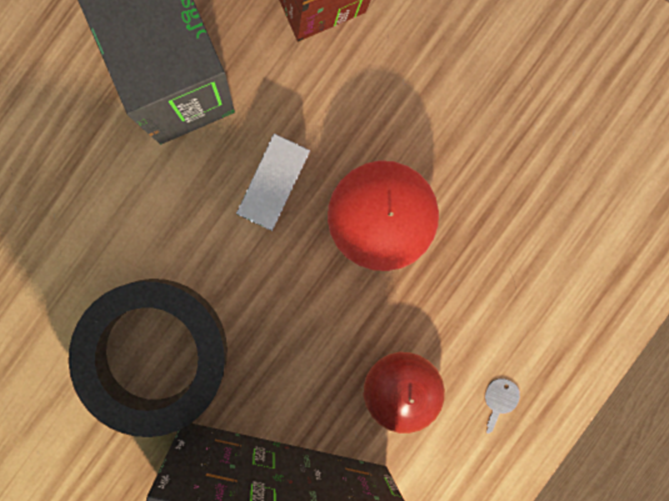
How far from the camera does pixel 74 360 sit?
657mm

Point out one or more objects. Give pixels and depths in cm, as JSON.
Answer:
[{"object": "block", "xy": [273, 181], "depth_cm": 67.6}, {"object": "box", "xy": [153, 39], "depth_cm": 53.7}, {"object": "key", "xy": [500, 400], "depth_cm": 72.6}]

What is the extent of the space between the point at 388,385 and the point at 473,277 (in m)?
0.119

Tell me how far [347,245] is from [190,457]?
186 mm

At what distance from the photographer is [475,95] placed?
0.725m

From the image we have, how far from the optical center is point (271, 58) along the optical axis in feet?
2.339

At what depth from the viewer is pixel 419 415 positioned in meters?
0.670

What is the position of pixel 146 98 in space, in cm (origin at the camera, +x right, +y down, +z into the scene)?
(-11.2, -9.1, 53.7)

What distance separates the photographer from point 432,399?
2.205ft

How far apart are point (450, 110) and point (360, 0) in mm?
118

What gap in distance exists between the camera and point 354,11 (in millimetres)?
695

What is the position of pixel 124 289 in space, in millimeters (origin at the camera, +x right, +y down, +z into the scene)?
(-154, 29, 659)

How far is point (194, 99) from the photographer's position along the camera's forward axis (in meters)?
0.581

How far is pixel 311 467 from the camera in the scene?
657mm

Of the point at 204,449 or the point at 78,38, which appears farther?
the point at 78,38

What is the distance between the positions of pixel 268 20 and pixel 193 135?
108 millimetres
